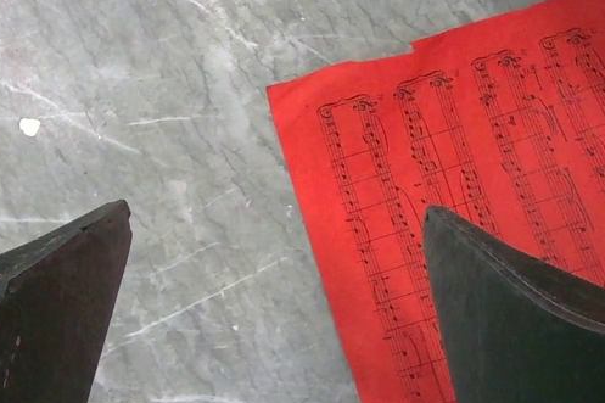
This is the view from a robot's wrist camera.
| the red page offset from the fingertips along pointing direction | 4.0 inches |
| the red page horizontal side vs hand | right |
